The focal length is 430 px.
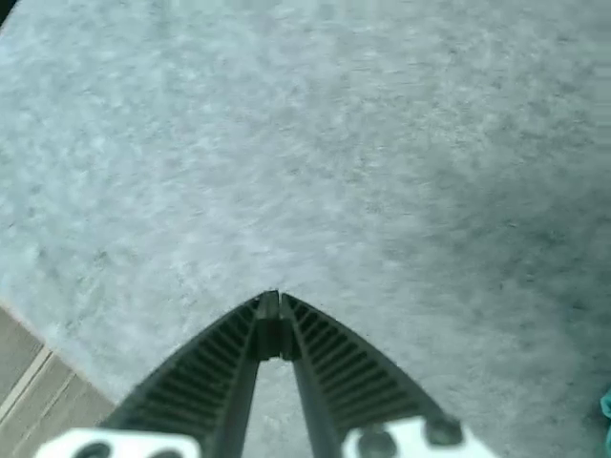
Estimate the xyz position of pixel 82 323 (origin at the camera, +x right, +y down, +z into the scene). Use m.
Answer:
(-0.154, 0.066, 0.303)

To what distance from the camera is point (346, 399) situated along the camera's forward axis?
0.284 feet

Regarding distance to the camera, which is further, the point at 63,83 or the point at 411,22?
the point at 63,83

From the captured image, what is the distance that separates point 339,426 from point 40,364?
1201 mm

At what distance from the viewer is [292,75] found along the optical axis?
0.919ft

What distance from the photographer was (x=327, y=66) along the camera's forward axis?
0.908 feet

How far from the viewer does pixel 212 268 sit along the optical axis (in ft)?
0.95

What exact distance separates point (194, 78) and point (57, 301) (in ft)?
0.60

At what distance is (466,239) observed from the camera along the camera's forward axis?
0.27 m

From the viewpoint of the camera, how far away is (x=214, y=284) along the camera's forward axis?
0.29m

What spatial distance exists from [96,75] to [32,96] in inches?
2.02

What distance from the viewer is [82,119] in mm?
302

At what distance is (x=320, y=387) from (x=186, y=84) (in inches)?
9.96

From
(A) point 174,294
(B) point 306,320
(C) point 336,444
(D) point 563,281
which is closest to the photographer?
(C) point 336,444

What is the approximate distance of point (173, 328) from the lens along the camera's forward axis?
29.4 centimetres

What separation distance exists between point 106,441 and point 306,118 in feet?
0.77

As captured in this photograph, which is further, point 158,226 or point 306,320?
point 158,226

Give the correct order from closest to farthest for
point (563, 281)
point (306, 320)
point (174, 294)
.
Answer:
point (306, 320) → point (563, 281) → point (174, 294)

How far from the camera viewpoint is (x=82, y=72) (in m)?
0.30

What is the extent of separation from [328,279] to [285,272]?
0.03m

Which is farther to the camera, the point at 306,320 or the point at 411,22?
the point at 411,22

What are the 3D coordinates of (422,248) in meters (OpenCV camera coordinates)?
(0.075, 0.012, 0.270)

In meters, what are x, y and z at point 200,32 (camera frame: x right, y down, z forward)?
(-0.069, -0.131, 0.289)
